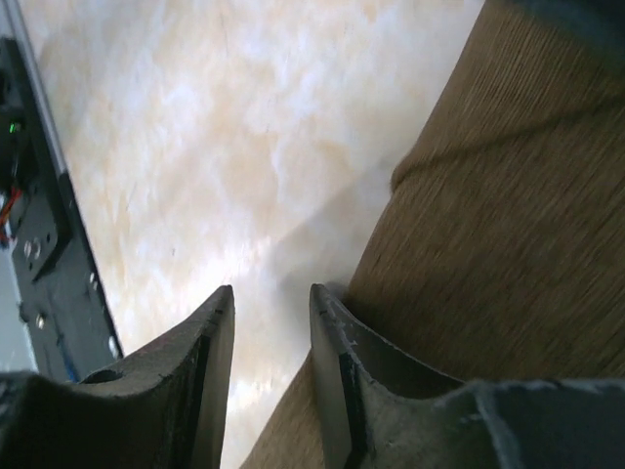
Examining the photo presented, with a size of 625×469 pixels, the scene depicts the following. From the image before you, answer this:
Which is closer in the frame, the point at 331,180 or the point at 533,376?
the point at 533,376

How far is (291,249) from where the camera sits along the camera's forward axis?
161 mm

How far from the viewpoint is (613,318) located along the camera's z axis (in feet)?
0.33

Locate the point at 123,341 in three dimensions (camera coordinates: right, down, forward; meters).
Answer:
(-0.111, 0.063, 0.240)

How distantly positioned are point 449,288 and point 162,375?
82 mm

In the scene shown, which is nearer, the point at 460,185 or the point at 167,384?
the point at 167,384

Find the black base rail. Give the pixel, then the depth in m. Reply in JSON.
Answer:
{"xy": [41, 244], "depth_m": 0.284}

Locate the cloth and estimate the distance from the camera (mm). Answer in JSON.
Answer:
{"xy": [544, 224], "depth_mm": 107}

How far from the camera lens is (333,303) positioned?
123 mm

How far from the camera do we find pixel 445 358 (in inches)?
4.82

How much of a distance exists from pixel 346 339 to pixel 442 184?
5.4cm

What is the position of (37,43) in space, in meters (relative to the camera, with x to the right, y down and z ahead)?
(-0.210, -0.146, 0.307)

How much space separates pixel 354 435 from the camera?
0.07 meters

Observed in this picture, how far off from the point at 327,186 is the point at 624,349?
0.09 metres

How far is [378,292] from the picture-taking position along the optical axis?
0.440 feet

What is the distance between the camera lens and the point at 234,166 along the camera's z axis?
0.586 feet

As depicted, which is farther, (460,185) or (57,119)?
(57,119)

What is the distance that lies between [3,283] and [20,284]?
0.159 feet

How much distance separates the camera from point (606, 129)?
10.0 cm
